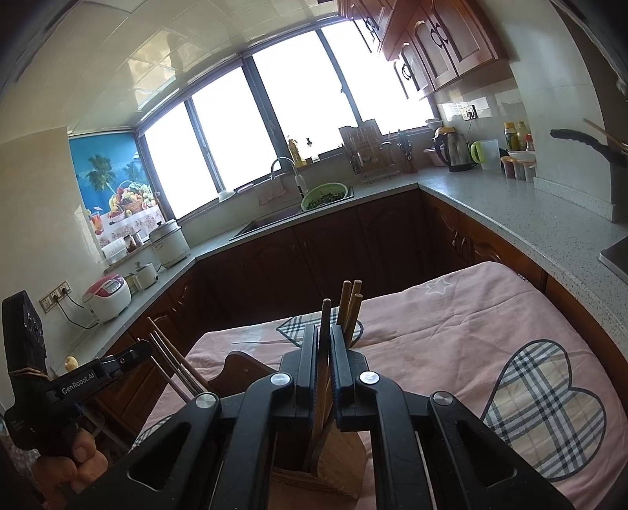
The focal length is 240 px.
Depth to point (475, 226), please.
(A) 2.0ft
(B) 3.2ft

A

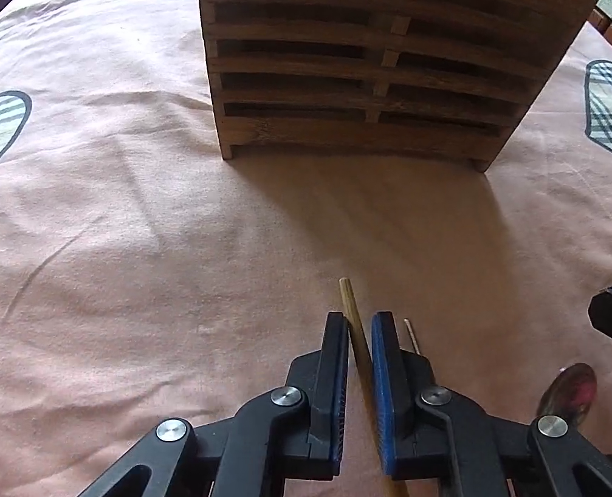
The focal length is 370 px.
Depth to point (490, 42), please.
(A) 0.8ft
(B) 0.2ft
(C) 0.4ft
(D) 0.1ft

C

